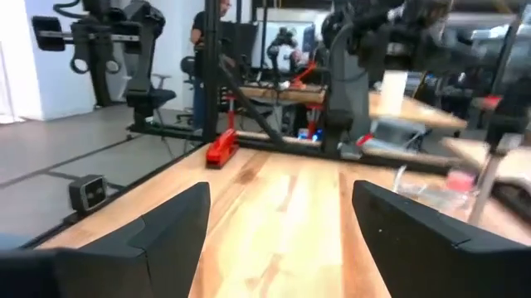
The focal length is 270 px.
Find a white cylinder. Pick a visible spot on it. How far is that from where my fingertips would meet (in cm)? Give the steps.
Where the fingertips would meet: at (289, 193), depth ~ 10.9 cm
White cylinder: at (395, 98), depth ~ 209.0 cm
Forward = object depth - fingertip depth = 209.0 - 10.9 = 198.1 cm
Right of the fingertips ~ 101.7 cm
Down from the fingertips ~ -39.9 cm
Distance = sqrt(forward**2 + right**2 + down**2) = sqrt(198.1**2 + 101.7**2 + (-39.9)**2) = 226.2 cm
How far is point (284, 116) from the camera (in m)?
2.54
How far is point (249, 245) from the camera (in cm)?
37.8
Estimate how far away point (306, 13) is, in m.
4.42
